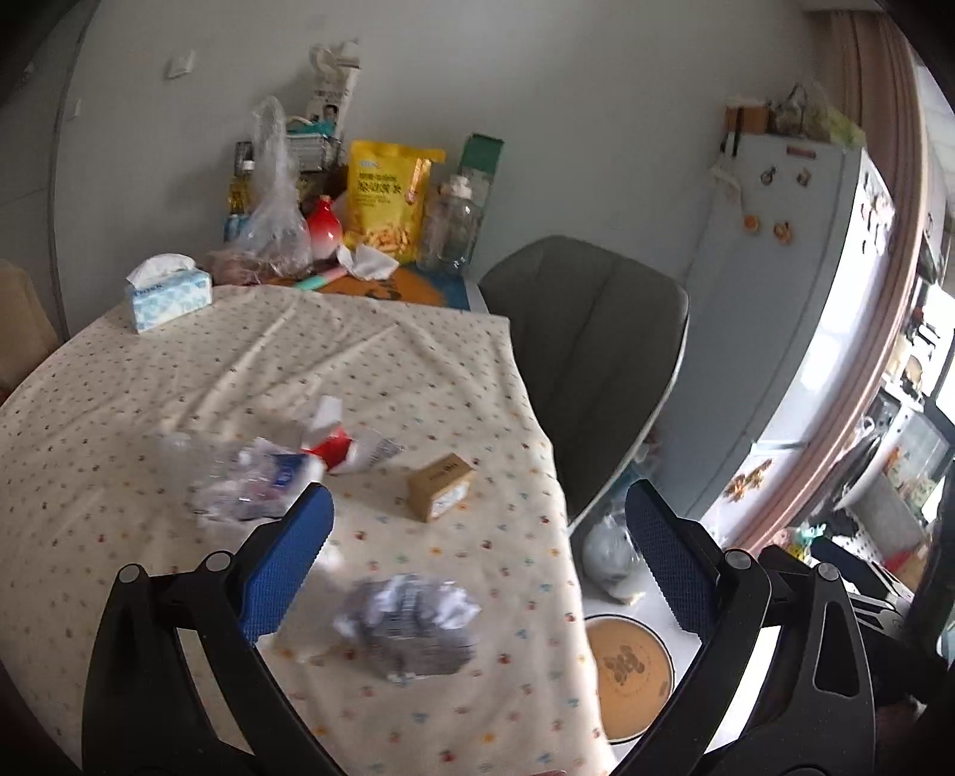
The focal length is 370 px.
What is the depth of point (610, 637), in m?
0.52
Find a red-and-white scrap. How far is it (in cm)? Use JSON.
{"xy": [341, 445], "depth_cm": 27.2}
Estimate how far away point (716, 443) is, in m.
0.90
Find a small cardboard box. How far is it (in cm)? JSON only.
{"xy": [440, 487], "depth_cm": 24.7}
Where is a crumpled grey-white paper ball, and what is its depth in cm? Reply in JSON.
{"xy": [412, 624], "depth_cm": 14.5}
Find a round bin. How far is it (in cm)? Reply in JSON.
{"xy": [627, 681], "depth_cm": 48.6}
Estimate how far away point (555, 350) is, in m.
0.78
